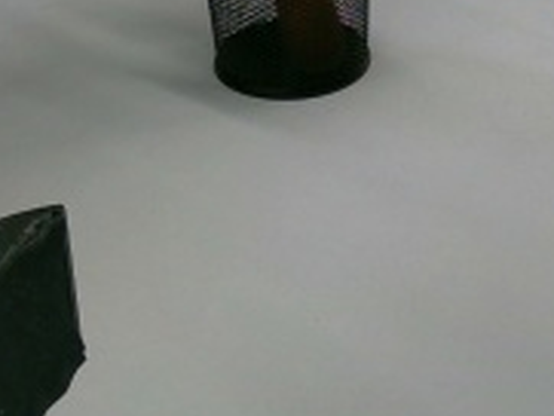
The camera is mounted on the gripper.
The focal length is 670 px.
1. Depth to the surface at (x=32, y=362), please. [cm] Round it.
8 centimetres.
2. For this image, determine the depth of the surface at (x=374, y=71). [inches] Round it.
14 inches.
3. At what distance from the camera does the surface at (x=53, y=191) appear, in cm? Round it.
28 centimetres.
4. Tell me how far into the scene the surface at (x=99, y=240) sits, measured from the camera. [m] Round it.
0.26 metres.
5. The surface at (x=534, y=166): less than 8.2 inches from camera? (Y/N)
N.
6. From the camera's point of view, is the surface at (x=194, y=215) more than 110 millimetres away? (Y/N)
Y.
